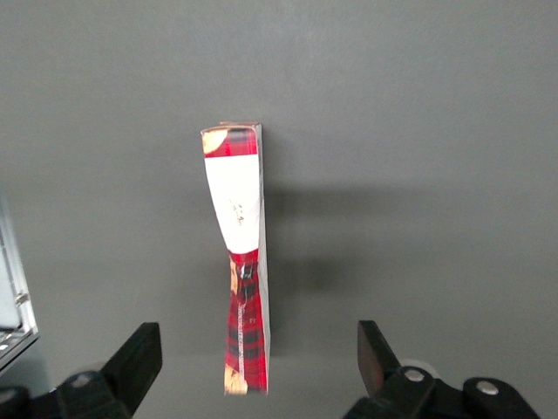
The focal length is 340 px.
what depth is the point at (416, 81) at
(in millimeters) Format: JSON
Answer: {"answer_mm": 300}
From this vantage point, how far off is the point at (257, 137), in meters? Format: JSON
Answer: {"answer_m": 0.267}
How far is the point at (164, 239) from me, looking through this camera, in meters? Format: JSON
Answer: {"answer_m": 0.356}
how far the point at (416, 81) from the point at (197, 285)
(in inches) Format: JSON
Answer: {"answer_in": 11.7}
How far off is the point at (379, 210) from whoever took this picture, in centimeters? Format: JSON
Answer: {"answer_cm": 33.7}
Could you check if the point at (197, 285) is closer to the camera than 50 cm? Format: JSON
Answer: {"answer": true}
